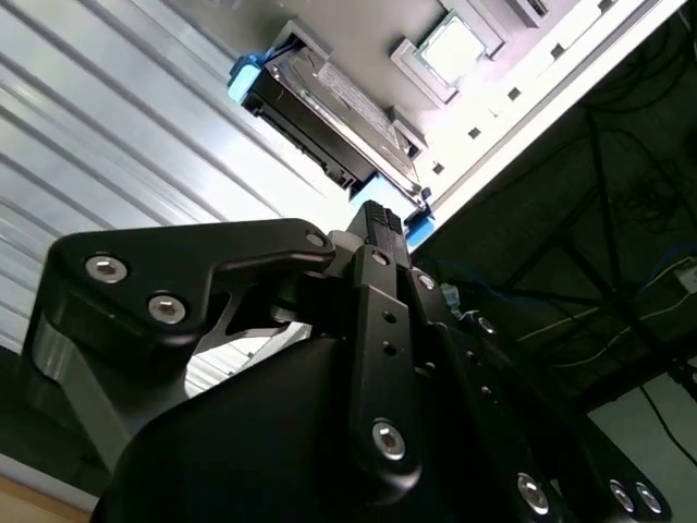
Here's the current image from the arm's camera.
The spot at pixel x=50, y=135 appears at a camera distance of thirty-five centimetres.
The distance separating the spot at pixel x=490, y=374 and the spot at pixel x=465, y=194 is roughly twenty-nine centimetres.
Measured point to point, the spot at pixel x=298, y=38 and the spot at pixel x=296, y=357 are twenty-five centimetres apart.
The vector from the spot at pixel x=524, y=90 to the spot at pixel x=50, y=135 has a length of thirty-eight centimetres.
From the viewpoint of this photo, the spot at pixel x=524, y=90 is thirty-three centimetres away.
